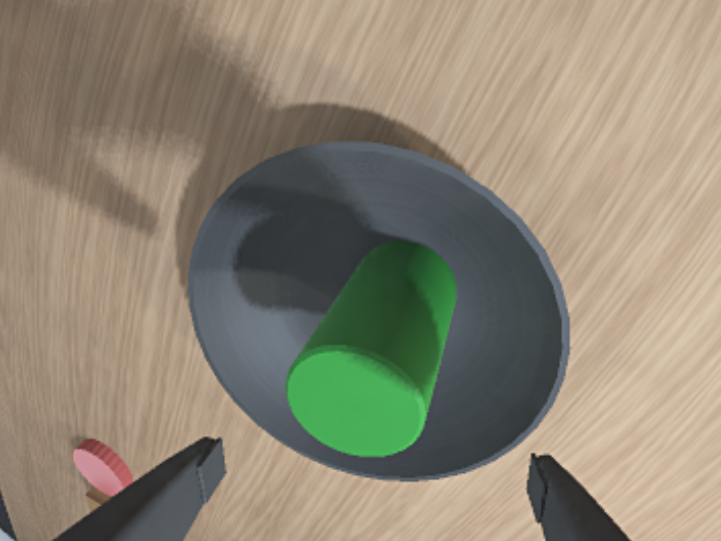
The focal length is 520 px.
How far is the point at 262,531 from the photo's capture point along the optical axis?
0.350m

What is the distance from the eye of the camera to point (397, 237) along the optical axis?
0.697 feet

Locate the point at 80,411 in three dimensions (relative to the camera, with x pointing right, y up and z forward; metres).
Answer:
(-0.219, -0.111, 0.355)

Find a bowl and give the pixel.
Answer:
[311,248]

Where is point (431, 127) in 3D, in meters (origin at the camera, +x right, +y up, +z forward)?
(0.027, 0.055, 0.193)

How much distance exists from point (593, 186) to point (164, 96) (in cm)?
19.1

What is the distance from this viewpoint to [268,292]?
23.7cm

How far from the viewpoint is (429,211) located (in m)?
0.198

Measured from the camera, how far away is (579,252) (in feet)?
0.646

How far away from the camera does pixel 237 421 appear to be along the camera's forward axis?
29.8 cm

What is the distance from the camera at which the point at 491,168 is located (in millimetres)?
193

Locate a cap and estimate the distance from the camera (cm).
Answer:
(103,466), 35.6 cm

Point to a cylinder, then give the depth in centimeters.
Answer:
[376,354], 14.3 centimeters

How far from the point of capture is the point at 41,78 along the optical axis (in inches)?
9.31
